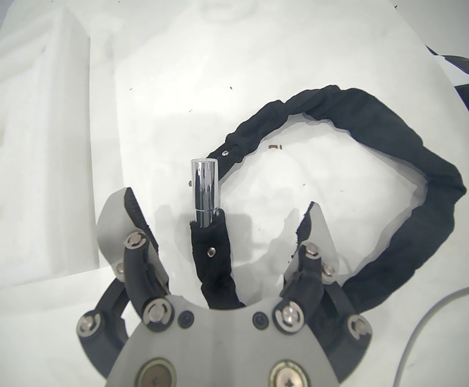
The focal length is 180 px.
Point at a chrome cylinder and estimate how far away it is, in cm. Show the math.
Position in the image: (206, 188)
Edge pixels: (203, 158), (207, 226)
Span in pixels = sqrt((207 - 203)^2 + (226 - 158)^2) = 68 px
True span ≈ 4.6 cm
Depth = focal length * true span / span in pixels = 180 * 4.6 / 68 = 12.2 cm
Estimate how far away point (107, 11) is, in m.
0.224
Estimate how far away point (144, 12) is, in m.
0.213
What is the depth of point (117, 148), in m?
0.173
